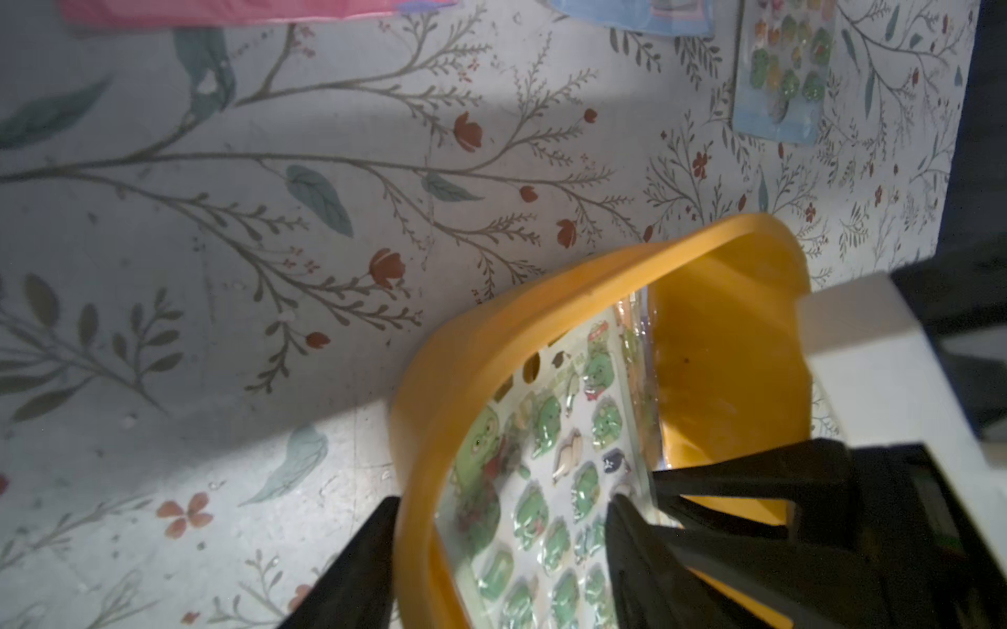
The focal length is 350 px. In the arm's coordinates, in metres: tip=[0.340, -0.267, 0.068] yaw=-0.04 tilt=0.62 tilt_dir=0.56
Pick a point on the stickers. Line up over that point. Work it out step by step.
Stickers: at (545, 490)
Going straight down, the gripper lands at: (486, 493)
Offset right in the picture: about 0.024 m
Offset up in the picture: about -0.009 m
Picture right, in the arm's axes = (cos(yaw), sin(yaw)) = (cos(-0.04), sin(-0.04)) = (0.999, -0.040)
Picture up, in the arm's axes = (-sin(yaw), cos(yaw)) = (0.040, 0.999)
Move = offset right * picture right + offset up * picture up = 0.024 * (0.999, -0.040) + (-0.009) * (0.040, 0.999) = (0.024, -0.010) m
Goal = tip + move = (0.340, -0.267) + (0.024, -0.010) = (0.364, -0.277) m
Distance to move = sqrt(0.024^2 + (-0.010)^2) = 0.026 m
Lined up before moving (within 0.02 m)? 0.026 >= 0.02, so no
